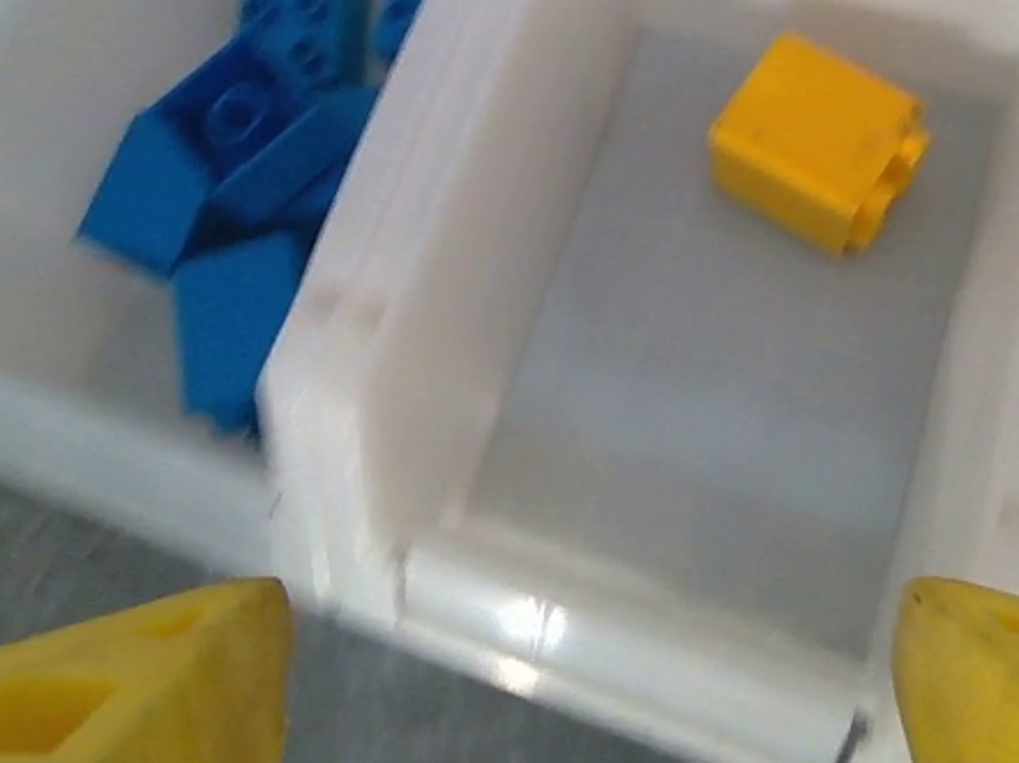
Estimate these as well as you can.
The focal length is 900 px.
would the single yellow brick at (819, 141) be more than 0.8 in across
Yes
Please give distance of the single yellow brick at (819, 141) from the blue bricks at (250, 155). Tell me briefly.
Just about 5.2 in.
